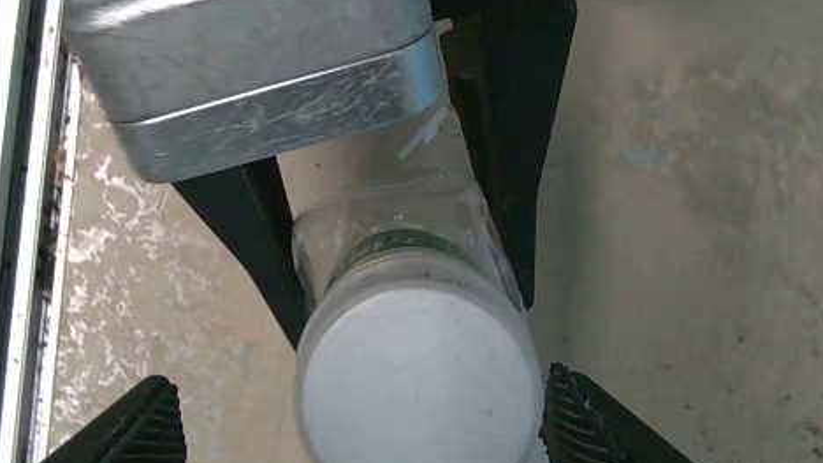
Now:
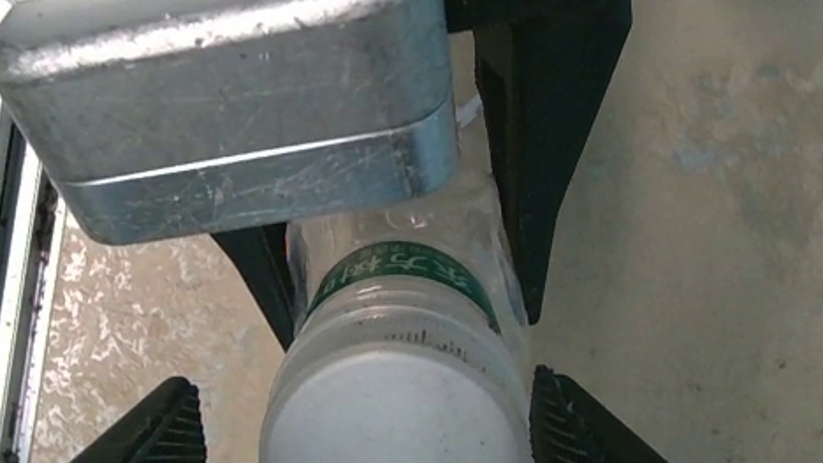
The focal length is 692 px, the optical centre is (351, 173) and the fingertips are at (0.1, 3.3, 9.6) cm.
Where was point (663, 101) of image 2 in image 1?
[606, 106]
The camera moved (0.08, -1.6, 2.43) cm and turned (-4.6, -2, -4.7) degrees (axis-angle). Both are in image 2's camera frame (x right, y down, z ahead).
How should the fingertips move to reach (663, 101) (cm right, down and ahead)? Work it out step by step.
In image 1: (606, 106)
Lens distortion: small
Corrected for the turn = (606, 106) rotated by (4.6, 2, 4.7) degrees = (644, 71)
Parallax in y = 71 - 101 = -30 px
Pixels from centre = 71 - 173 = -102 px
Depth = (focal length * move down - pixels from centre * move ahead) / parallax = (692 * (-1.6) - (-102) * 2.43) / (-30) = (-1107.2 - (-247.86)) / (-30) = -859.34 / (-30) = 28.6 cm
Right of the camera = (x - centre x) * depth / focal length = (663 - 351) * 28.6 / 692 = 12.9 cm
Down from the camera = (y - centre y) * depth / focal length = (101 - 173) * 28.6 / 692 = -3.0 cm
From the fingertips = (right, down, depth) - fingertips = (12.9, -3.0, 28.6) - (0.1, 3.3, 9.6) = (12.8, -6.3, 19.0) cm
Between the fingers? no
